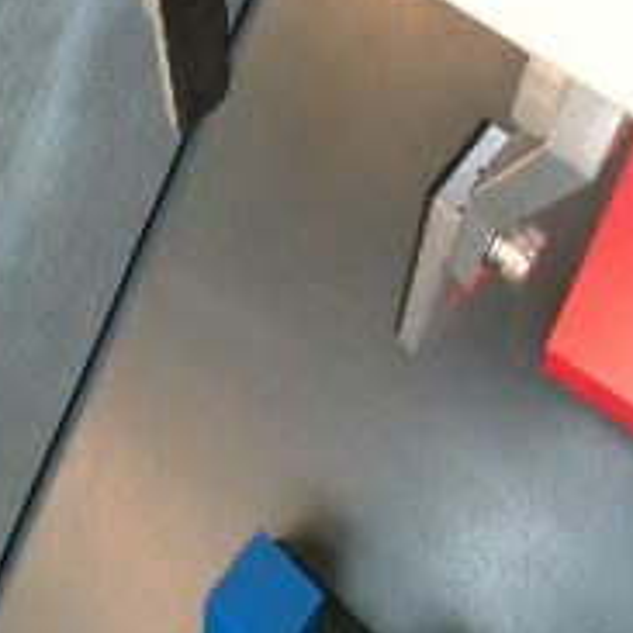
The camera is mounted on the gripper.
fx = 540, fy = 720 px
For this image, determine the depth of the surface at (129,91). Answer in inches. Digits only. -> 12.0
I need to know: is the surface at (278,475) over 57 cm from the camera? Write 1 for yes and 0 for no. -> 0
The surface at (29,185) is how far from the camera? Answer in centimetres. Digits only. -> 29.5
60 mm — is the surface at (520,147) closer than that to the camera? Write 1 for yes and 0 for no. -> 0
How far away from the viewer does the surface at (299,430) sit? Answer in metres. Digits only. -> 0.280
